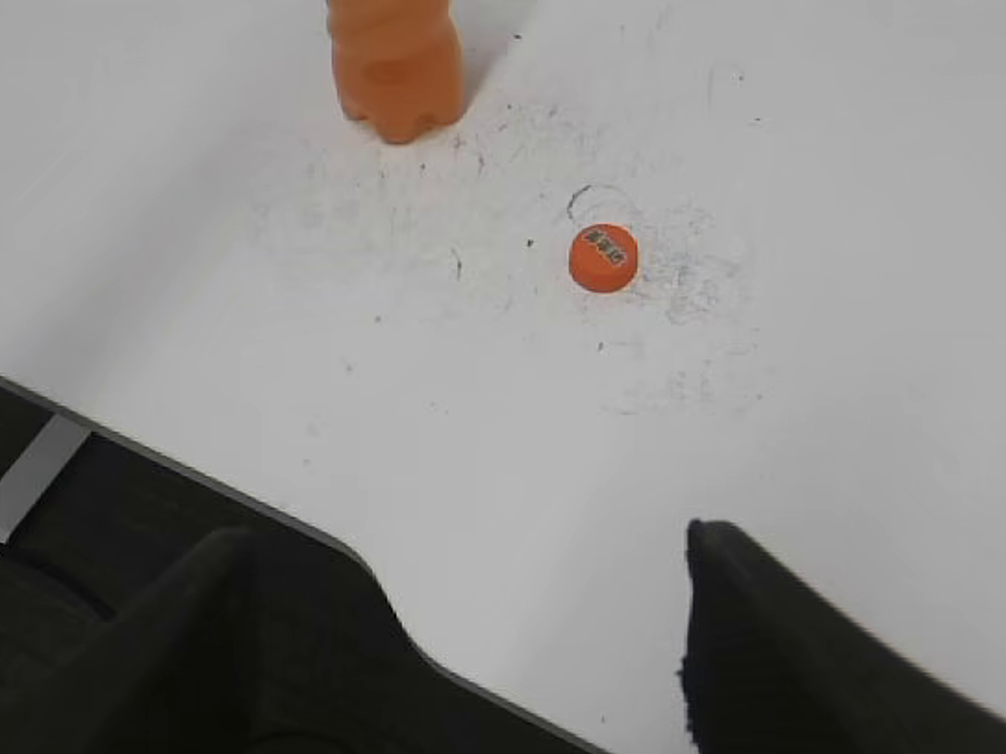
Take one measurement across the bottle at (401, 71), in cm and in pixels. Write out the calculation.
Actual size ≈ 6.0 cm
Endpoints: (334, 71), (462, 71)
Size in pixels = 462 − 334 = 128 px
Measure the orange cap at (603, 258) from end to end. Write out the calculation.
Actual size ≈ 2.9 cm
Endpoints: (569, 258), (638, 258)
Size in pixels = 638 − 569 = 69 px
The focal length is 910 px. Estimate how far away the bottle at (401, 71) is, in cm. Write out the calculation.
Distance from the camera = focal length × actual size ÷ size in pixels = 910 × 6.0 ÷ 128 = 42.7 cm
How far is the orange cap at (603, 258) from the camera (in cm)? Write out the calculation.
Distance from the camera = focal length × actual size ÷ size in pixels = 910 × 2.9 ÷ 69 = 38.2 cm
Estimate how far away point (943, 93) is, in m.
0.443
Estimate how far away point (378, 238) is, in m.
0.416
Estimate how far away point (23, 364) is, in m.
0.388
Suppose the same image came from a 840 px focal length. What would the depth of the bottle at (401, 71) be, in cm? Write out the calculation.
Distance from the camera = focal length × actual size ÷ size in pixels = 840 × 6.0 ÷ 128 = 39.4 cm
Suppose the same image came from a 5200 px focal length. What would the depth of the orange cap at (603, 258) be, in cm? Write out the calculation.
Distance from the camera = focal length × actual size ÷ size in pixels = 5200 × 2.9 ÷ 69 = 218.6 cm
